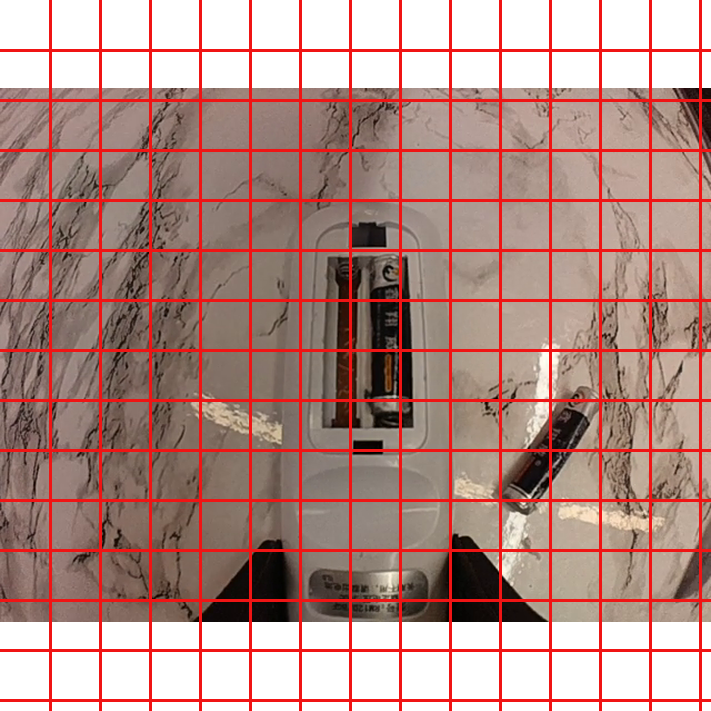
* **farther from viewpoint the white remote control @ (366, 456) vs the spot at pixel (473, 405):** the spot at pixel (473, 405)
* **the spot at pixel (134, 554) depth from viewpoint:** 9.7 cm
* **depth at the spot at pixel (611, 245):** 12.2 cm
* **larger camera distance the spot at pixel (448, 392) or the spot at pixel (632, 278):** the spot at pixel (632, 278)
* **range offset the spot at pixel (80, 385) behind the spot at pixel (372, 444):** 2.8 cm
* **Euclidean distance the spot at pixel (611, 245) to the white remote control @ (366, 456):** 12.6 cm
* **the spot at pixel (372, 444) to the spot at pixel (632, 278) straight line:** 12.0 cm
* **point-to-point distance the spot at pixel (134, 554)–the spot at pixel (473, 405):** 11.9 cm
